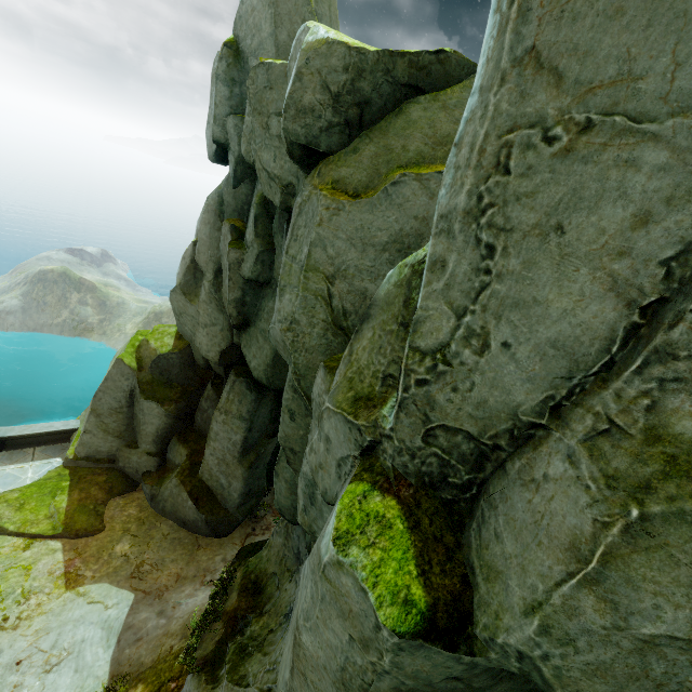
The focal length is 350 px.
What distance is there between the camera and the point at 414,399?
2371mm

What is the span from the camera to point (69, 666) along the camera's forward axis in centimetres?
992

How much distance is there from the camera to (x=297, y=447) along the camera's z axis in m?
6.27

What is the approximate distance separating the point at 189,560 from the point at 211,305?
982cm

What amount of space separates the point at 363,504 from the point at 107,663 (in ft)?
44.0

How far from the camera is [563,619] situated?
159 centimetres

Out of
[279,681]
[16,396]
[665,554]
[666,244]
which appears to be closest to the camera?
[665,554]

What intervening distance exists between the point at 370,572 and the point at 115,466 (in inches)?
714

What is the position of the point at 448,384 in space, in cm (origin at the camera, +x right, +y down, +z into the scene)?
(67, 25, 226)

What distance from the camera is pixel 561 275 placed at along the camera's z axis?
187 cm

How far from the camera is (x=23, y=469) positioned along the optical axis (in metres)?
15.4

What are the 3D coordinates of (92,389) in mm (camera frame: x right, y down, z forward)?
(-29152, 5035, 39781)

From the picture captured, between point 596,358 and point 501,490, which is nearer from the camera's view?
point 596,358

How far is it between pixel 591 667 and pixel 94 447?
19.0 m

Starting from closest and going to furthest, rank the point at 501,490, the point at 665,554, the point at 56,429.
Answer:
the point at 665,554
the point at 501,490
the point at 56,429

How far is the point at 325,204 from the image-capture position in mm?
4961

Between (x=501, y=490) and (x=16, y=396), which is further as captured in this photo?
(x=16, y=396)

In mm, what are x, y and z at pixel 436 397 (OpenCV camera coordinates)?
(600, 341, 2299)

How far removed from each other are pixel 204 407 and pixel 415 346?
1540cm

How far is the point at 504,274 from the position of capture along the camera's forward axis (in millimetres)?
2008

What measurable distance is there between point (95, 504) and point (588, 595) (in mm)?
17783

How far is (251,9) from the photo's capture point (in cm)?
992

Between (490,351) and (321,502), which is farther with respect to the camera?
(321,502)
